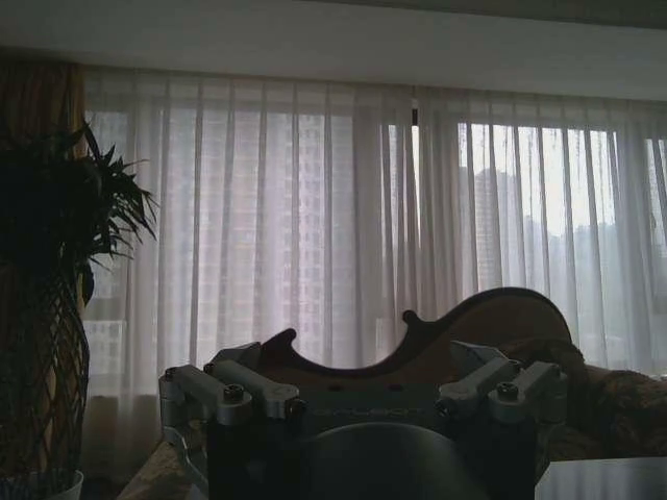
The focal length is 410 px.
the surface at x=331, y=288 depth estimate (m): 2.36
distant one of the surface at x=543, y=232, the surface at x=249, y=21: surface at x=543, y=232
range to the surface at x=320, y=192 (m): 2.40
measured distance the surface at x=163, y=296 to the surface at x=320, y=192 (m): 1.06
